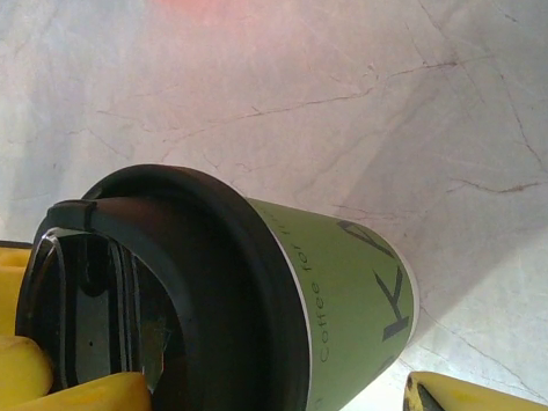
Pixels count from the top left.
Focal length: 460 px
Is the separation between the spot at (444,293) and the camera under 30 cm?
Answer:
Yes
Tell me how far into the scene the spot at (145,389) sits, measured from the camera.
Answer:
8.8 cm
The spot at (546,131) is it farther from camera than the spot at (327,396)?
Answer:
Yes
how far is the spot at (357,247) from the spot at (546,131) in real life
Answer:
7.9 cm
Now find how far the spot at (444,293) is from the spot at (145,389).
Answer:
12.6 cm
